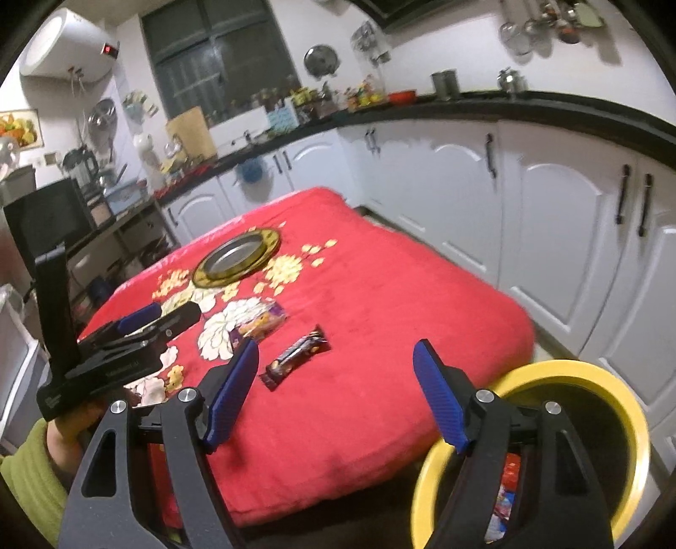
Guess how far the surface at (x=149, y=422) is from the lens.
About 0.064 metres
Could you estimate how far the surface at (x=283, y=292) is from the camera?
About 0.355 metres
The surface at (x=344, y=88) and the surface at (x=409, y=295): which of them is farther from the lens?
The surface at (x=344, y=88)
What depth would a depth sensor at the camera report for the surface at (x=303, y=329)?
About 0.286 metres
Along the viewing direction, how far away is the surface at (x=550, y=306)?
About 0.568 metres
